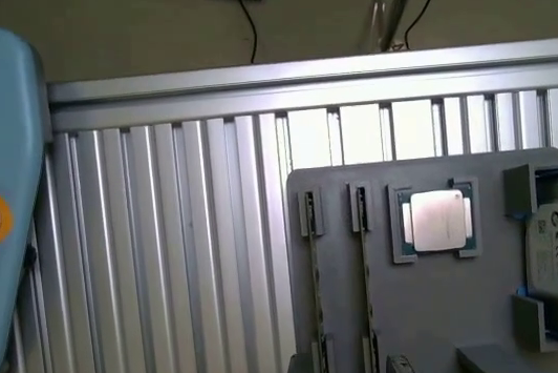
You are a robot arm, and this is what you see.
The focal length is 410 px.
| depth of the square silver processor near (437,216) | 29.4 centimetres |
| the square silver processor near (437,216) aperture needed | 4.8 centimetres |
